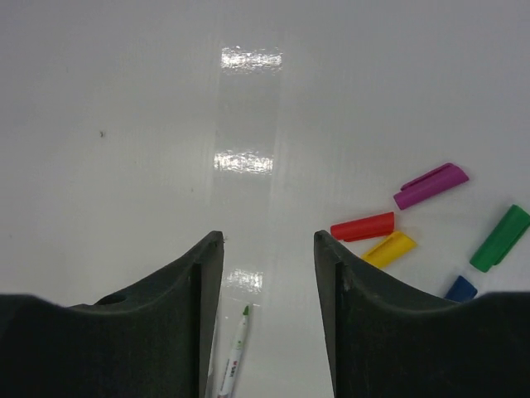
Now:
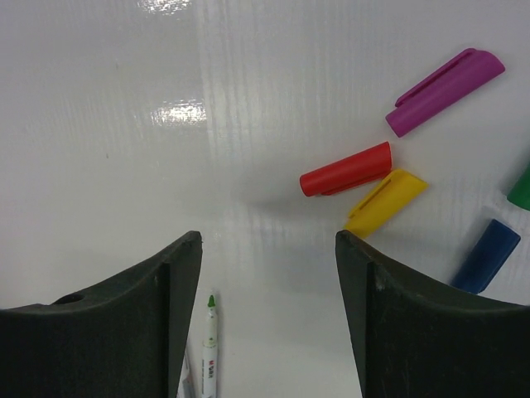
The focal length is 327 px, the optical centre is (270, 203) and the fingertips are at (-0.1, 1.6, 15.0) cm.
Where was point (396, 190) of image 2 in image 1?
[395, 245]
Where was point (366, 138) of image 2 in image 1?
[379, 208]
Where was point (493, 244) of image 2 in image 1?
[458, 293]
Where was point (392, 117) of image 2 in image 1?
[397, 196]
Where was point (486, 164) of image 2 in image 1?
[457, 237]
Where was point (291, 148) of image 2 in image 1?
[328, 206]
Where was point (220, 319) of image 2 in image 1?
[250, 326]
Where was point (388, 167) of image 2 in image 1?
[392, 228]
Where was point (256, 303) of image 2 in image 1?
[281, 318]
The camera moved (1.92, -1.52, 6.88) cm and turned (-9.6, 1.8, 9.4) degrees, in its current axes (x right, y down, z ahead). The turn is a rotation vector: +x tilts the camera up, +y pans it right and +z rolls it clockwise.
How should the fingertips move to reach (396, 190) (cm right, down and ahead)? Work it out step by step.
In image 1: (395, 245)
Lens distortion: small
Without the rotation = (395, 245) rotated by (9.6, -1.8, -9.4) degrees = (384, 170)
Disparity in y = 170 - 190 = -20 px
Pixels from centre = 170 - 203 = -33 px
Depth = (focal length * move down - pixels from centre * move ahead) / disparity = (327 * (-1.52) - (-33) * 6.88) / (-20) = (-497.04 - (-227.04)) / (-20) = -270 / (-20) = 13.5 cm
Right of the camera = (x - centre x) * depth / focal length = (396 - 270) * 13.5 / 327 = 5.2 cm
Down from the camera = (y - centre y) * depth / focal length = (190 - 203) * 13.5 / 327 = -0.5 cm
Offset = (right, down, depth) - fingertips = (5.2, -0.5, 13.5) - (-0.1, 1.6, 15.0) = (5.3, -2.1, -1.5) cm
Between the fingers? no
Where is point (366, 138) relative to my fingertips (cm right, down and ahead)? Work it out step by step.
In image 1: (379, 208)
Lens distortion: small
Without the rotation = (379, 208) rotated by (9.6, -1.8, -9.4) degrees = (364, 136)
Disparity in x = 364 - 366 = -2 px, too small to triangulate
Estimated depth ≈ 14.2 cm
Right of the camera = (x - centre x) * depth / focal length = (366 - 270) * 14.2 / 327 = 4.2 cm
Down from the camera = (y - centre y) * depth / focal length = (138 - 203) * 14.2 / 327 = -2.8 cm
Offset = (right, down, depth) - fingertips = (4.2, -2.8, 14.2) - (-0.1, 1.6, 15.0) = (4.3, -4.4, -0.8) cm
Between the fingers? no
